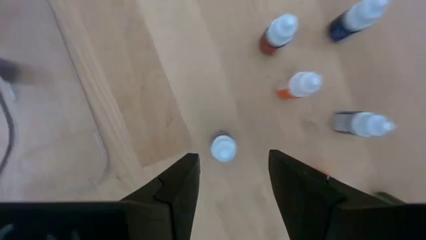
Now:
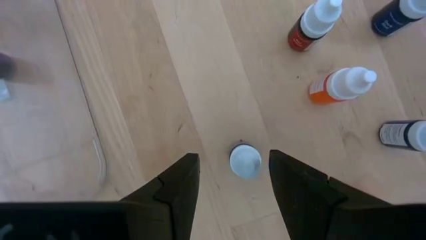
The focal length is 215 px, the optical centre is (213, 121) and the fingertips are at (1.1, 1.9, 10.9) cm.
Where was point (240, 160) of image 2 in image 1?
[221, 147]
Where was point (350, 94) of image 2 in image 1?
[304, 93]
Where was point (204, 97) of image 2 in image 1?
[189, 95]
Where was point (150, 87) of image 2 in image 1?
[142, 87]
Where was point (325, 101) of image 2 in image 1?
[288, 97]
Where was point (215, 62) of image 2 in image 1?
[198, 64]
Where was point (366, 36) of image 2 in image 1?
[321, 41]
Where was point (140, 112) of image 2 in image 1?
[134, 108]
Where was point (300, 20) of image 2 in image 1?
[266, 33]
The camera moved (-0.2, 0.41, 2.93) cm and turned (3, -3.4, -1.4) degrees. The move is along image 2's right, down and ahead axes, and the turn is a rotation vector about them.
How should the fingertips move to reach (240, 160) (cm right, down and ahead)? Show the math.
Match in image 1: (221, 147)
Lens distortion: small
Without the rotation = (221, 147) rotated by (-3, 3.4, 1.4) degrees = (233, 159)
Disparity in x = 233 - 240 = -7 px, too small to triangulate
Depth ≈ 11.4 cm
Right of the camera = (x - centre x) × depth / focal length = (240 - 213) × 11.4 / 215 = 1.4 cm
Down from the camera = (y - centre y) × depth / focal length = (160 - 121) × 11.4 / 215 = 2.1 cm
Offset = (right, down, depth) - fingertips = (1.4, 2.1, 11.4) - (1.1, 1.9, 10.9) = (0.3, 0.2, 0.5) cm
If I closed now, would that point be between the fingertips? yes
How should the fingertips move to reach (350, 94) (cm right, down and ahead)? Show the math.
Match in image 1: (304, 93)
Lens distortion: small
Without the rotation = (304, 93) rotated by (-3, 3.4, 1.4) degrees = (319, 106)
Disparity in x = 319 - 350 = -31 px
Pixels from centre = 319 - 213 = 106 px
Depth = (focal length × move right - pixels from centre × move ahead) / disparity = (215 × (-0.2) - 106 × 2.93) / (-31) = (-43 - 310.58) / (-31) = -353.58 / (-31) = 11.4 cm
Right of the camera = (x - centre x) × depth / focal length = (350 - 213) × 11.4 / 215 = 7.3 cm
Down from the camera = (y - centre y) × depth / focal length = (94 - 121) × 11.4 / 215 = -1.4 cm
Offset = (right, down, depth) - fingertips = (7.3, -1.4, 11.4) - (1.1, 1.9, 10.9) = (6.2, -3.3, 0.5) cm
If I closed now, would that point be between the fingertips? no
